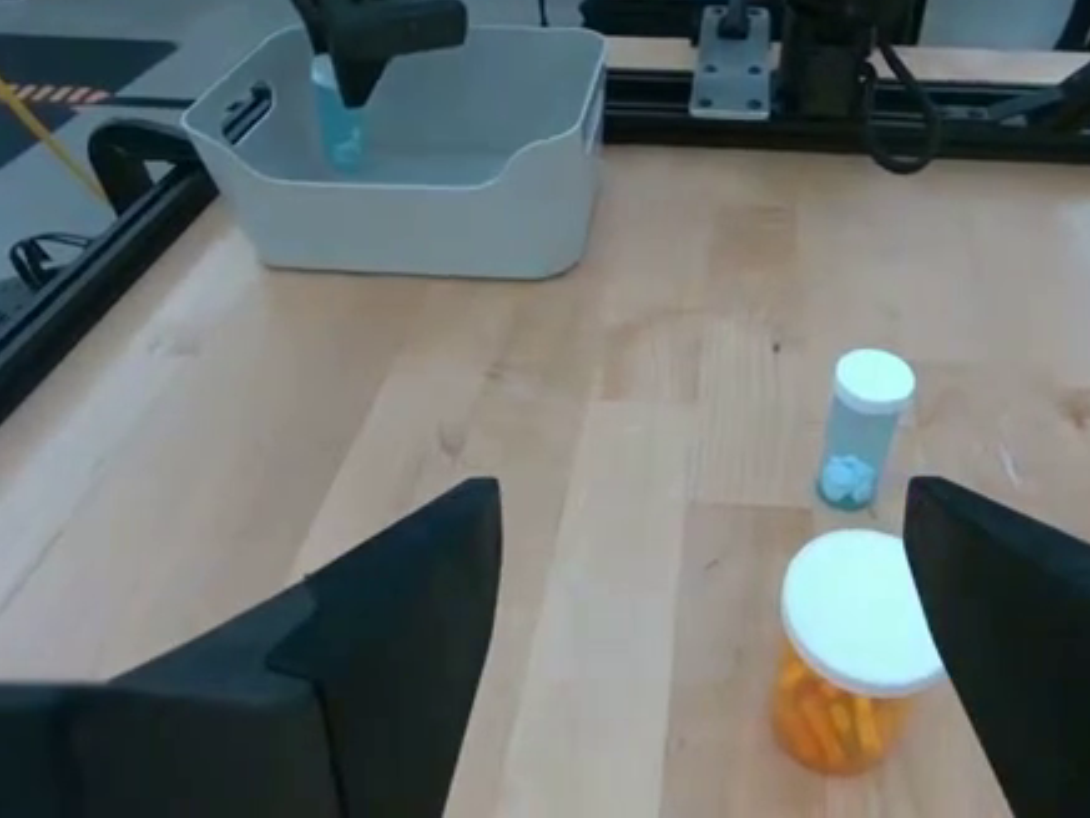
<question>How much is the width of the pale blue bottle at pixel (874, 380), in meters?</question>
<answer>0.023 m</answer>
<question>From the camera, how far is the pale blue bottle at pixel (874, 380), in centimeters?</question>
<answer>27.2 cm</answer>
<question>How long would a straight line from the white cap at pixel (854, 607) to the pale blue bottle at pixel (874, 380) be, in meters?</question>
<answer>0.092 m</answer>
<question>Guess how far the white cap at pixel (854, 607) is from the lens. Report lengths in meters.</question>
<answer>0.204 m</answer>
